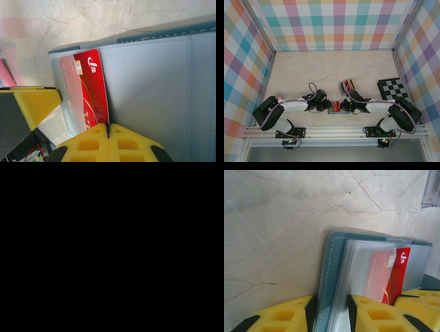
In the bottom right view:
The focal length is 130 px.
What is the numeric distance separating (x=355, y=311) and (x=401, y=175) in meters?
0.10

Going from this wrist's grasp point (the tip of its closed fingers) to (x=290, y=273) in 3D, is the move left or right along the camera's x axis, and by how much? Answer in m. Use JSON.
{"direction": "left", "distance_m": 0.023}

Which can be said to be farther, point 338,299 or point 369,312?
point 338,299

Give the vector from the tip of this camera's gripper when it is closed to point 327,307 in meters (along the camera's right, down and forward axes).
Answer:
(-0.002, 0.005, 0.003)

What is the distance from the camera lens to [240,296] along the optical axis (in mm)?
64

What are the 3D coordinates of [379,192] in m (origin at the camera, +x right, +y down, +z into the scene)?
(0.035, -0.041, 0.092)

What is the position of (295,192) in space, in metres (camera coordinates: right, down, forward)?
(-0.016, -0.028, 0.062)

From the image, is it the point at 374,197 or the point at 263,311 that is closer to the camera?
the point at 263,311

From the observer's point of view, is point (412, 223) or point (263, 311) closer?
point (263, 311)

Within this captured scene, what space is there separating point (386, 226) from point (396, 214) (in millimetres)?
15

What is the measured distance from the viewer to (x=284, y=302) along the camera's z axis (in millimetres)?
75

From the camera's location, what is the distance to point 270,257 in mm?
66

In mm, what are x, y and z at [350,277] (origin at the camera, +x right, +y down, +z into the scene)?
(14, 18, 91)

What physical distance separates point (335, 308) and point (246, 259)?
6.7 cm

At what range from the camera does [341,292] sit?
0.09 m

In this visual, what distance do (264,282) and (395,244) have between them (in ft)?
0.34

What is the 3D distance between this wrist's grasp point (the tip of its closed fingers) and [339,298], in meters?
0.007

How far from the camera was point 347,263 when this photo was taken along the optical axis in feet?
0.29

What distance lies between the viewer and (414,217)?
0.425 feet

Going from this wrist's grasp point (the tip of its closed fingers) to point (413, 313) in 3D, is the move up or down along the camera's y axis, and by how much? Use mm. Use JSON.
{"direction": "down", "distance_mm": 20}

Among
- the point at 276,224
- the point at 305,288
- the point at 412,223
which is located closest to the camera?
the point at 276,224

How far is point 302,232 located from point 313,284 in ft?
0.12

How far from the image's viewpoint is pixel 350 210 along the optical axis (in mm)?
84

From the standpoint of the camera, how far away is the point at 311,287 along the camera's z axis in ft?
0.28

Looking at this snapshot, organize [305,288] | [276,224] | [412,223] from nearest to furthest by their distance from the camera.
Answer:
[276,224], [305,288], [412,223]

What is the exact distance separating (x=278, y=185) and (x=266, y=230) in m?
0.02

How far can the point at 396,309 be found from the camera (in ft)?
0.22
